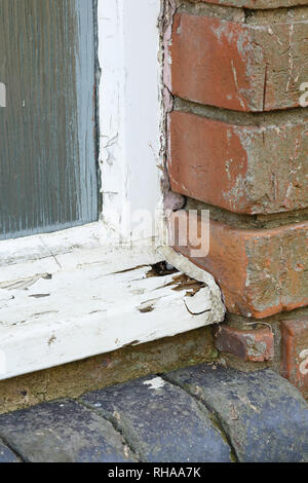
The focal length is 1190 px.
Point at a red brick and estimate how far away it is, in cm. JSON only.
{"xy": [246, 343], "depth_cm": 97.6}
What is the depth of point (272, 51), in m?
0.901
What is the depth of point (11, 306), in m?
0.920
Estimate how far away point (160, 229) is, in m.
1.017
